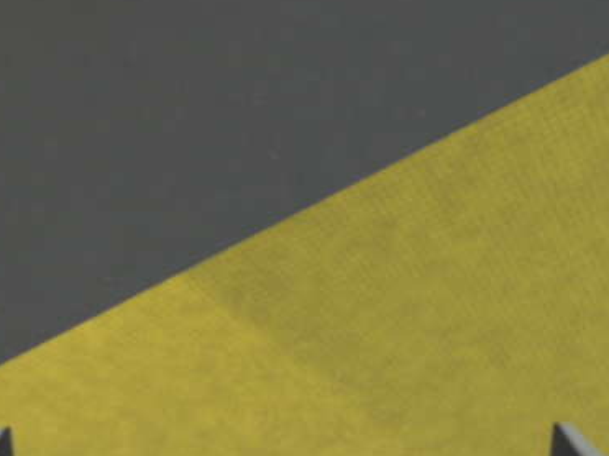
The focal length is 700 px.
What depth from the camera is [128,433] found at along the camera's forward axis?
199.8 centimetres

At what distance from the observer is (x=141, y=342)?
1.76 m

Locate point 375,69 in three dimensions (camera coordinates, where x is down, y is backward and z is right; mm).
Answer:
(-101, -444, 45)

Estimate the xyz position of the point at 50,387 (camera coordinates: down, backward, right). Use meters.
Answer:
(0.428, -1.859, -0.680)

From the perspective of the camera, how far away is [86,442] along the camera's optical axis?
201.5cm

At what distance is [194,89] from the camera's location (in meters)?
0.45

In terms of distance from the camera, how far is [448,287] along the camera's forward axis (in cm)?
167.9

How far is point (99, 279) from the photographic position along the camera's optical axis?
547 millimetres

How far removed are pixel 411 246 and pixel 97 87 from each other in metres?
1.22

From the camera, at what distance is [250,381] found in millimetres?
1871

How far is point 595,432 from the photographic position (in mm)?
2068

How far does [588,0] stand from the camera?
0.42 meters

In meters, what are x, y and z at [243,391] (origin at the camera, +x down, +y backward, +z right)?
(0.443, -1.895, -0.165)
